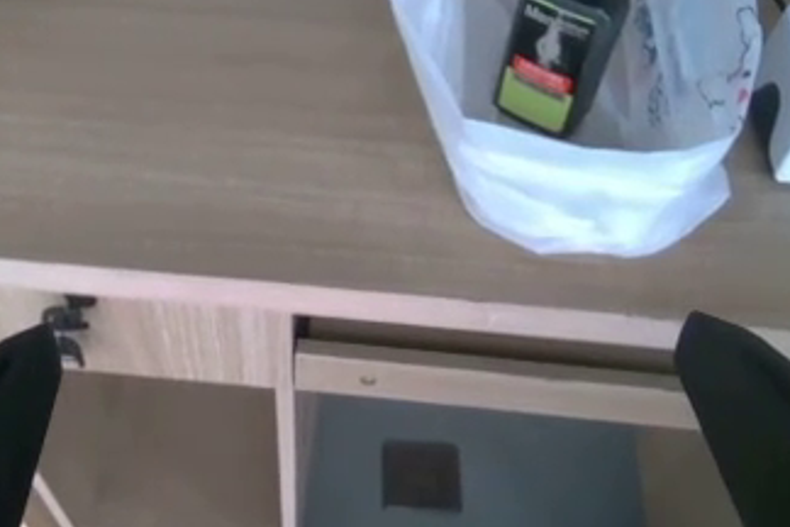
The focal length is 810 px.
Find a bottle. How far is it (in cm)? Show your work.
Location: (574, 3)
Edge pixels: (517, 6), (612, 43)
Size in the image = sqrt((612 - 517)**2 + (43 - 6)**2) = 102 px
Physical size ~ 6.1 cm
Distance from the camera = focal length * physical size / size in the image = 810 * 6.1 / 102 = 48.4 cm
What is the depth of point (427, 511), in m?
1.126
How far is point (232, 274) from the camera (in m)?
0.466
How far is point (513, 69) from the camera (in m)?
0.513
